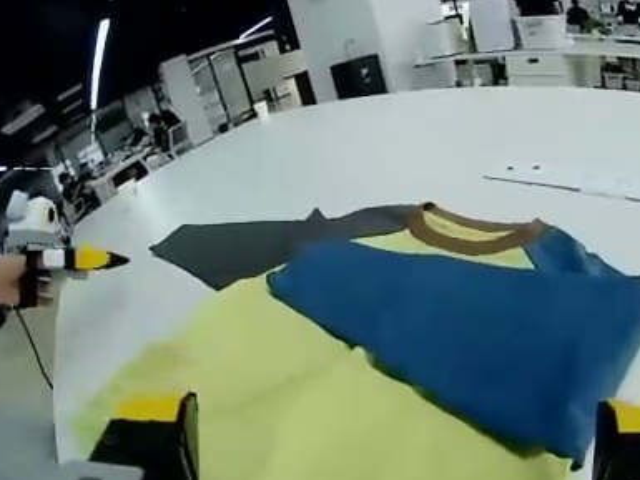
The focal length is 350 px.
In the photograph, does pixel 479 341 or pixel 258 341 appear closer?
pixel 479 341

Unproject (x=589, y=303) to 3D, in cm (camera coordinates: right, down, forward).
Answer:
(16.5, 4.1, 16.9)

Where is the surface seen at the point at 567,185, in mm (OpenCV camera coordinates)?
(259, -60, 302)

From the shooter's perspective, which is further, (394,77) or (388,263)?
(394,77)

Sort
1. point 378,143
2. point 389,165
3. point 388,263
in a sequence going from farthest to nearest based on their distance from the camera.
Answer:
point 378,143 > point 389,165 > point 388,263

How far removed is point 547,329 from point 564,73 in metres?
2.147

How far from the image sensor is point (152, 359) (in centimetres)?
28.6

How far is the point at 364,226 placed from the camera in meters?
0.361

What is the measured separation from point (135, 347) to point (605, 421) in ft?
1.243

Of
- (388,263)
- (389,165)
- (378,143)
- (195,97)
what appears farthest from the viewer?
(195,97)

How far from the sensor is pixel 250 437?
0.188 m

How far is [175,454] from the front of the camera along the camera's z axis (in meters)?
0.074

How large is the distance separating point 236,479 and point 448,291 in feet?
0.614

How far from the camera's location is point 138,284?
1.479 feet

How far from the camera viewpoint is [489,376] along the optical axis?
0.163 metres

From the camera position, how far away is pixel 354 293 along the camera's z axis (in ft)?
0.877

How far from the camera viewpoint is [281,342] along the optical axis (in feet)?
0.826

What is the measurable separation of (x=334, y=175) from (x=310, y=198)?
0.079 metres

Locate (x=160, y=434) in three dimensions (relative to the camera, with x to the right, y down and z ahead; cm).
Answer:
(-4.8, 5.3, 8.1)

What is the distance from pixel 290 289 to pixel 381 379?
0.131 meters

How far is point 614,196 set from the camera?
25.6 centimetres

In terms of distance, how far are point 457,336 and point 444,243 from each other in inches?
4.37
